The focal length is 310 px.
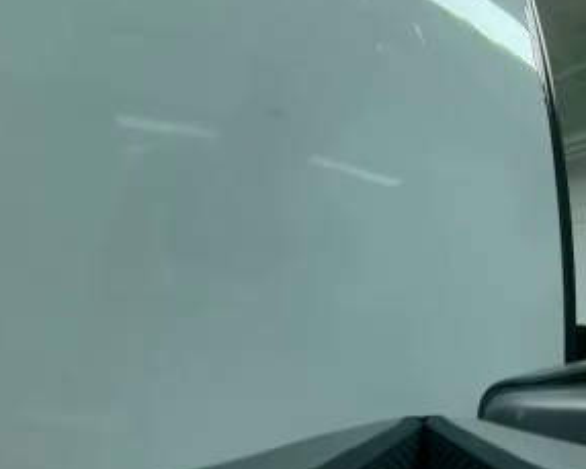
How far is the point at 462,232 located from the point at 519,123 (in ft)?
0.469

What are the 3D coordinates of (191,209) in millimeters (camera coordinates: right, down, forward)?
(-42, -10, 134)

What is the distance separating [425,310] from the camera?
0.157 meters

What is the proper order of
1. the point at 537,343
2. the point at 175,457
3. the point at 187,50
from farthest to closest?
the point at 537,343, the point at 187,50, the point at 175,457

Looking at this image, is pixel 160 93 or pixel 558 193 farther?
pixel 558 193

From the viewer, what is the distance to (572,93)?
1940 mm

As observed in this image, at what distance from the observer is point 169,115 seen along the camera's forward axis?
0.137m

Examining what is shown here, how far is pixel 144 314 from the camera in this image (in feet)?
0.400

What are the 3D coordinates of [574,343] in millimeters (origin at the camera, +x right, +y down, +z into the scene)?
(243, 100, 188)

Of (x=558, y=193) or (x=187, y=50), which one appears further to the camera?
(x=558, y=193)

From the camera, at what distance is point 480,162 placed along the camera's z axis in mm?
191

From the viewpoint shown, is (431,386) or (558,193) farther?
(558,193)

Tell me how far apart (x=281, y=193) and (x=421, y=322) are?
0.100m

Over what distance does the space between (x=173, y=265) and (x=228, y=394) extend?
5.6cm

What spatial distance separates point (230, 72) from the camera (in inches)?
5.83

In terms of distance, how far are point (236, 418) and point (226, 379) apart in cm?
1.7

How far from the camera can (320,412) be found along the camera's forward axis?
0.132 m

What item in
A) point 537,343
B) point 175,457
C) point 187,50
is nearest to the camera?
point 175,457

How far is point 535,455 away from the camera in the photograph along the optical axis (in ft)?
0.162

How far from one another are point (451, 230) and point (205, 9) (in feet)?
0.609

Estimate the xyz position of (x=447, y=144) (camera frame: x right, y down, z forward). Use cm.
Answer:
(9.8, -6.2, 18.3)

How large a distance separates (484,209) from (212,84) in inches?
7.12

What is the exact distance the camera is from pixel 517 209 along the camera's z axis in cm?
19.6
